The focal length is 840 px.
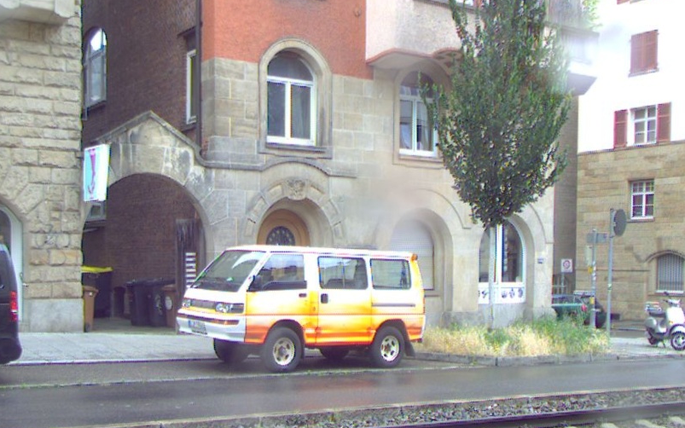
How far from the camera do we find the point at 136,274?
1912cm

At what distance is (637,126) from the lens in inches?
1637

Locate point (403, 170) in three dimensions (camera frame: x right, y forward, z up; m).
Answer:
(1.42, 21.19, 1.01)

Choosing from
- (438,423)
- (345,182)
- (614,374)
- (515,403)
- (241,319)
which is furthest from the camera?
(345,182)

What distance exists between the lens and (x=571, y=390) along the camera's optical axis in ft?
36.7

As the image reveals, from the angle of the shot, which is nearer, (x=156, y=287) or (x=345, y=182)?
(x=156, y=287)

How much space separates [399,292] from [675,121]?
28689mm

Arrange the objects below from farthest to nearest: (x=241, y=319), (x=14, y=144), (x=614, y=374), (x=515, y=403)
(x=14, y=144)
(x=614, y=374)
(x=241, y=319)
(x=515, y=403)

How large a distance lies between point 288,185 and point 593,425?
1058 centimetres

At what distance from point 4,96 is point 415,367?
8729 millimetres

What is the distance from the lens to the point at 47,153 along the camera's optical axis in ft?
50.9

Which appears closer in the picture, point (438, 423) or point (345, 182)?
point (438, 423)

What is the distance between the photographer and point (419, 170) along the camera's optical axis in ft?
70.5

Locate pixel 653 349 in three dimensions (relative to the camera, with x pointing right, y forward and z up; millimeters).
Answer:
(6608, 18971, -2856)

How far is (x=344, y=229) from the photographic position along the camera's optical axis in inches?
783

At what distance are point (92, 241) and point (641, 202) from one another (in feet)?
94.5

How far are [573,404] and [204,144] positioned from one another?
10.4 meters

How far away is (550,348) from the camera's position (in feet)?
55.7

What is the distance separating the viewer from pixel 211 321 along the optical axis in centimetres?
1258

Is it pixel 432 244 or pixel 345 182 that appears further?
pixel 432 244

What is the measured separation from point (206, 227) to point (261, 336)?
525 cm

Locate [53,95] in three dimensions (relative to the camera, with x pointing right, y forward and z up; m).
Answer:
(-5.51, 15.66, 2.17)

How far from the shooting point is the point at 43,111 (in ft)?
50.8
